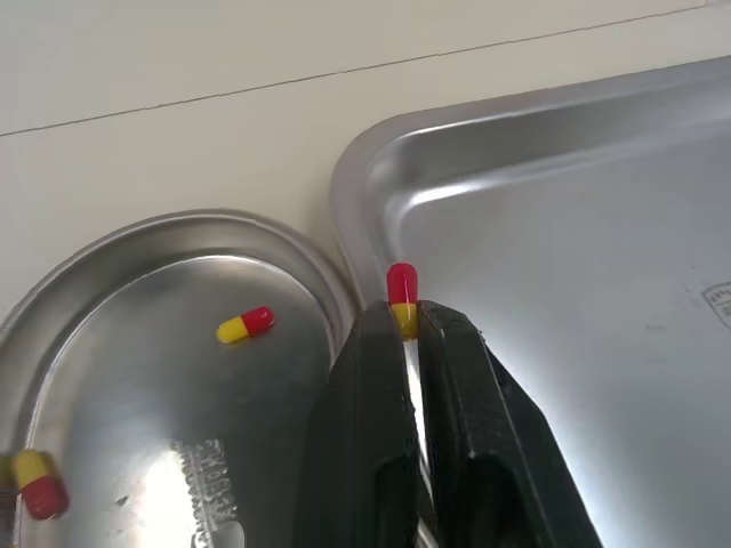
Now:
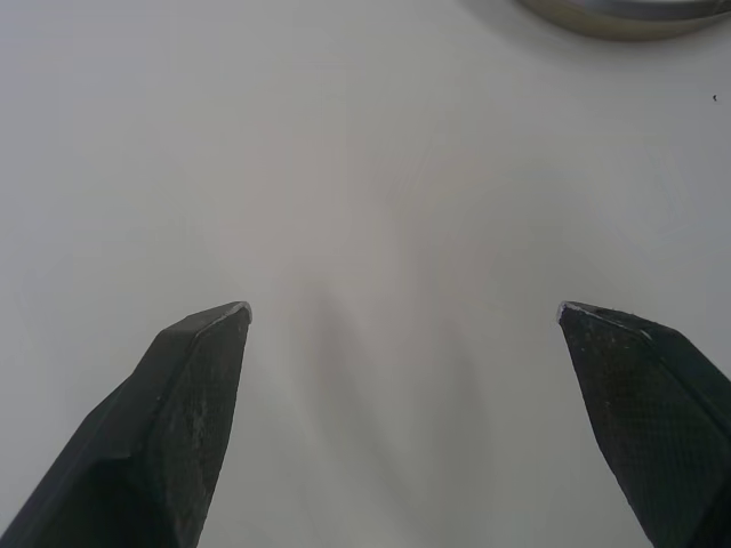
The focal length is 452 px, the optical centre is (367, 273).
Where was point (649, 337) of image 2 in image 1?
on the gripper
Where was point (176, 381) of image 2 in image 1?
on the gripper
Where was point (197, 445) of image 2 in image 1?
on the gripper
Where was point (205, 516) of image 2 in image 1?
on the gripper
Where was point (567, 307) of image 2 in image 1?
on the gripper
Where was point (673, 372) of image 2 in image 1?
on the gripper
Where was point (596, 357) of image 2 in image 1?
on the gripper
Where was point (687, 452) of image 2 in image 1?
on the gripper
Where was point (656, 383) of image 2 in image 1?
on the gripper
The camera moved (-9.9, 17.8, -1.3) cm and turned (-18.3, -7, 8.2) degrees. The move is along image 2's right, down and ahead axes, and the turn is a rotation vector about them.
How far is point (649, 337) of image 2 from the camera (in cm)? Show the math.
Match in image 1: it moves with the camera, so can't triangulate
Depth ≈ 7.3 cm
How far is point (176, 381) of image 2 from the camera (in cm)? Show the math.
Match in image 1: it moves with the camera, so can't triangulate
Depth ≈ 6.3 cm
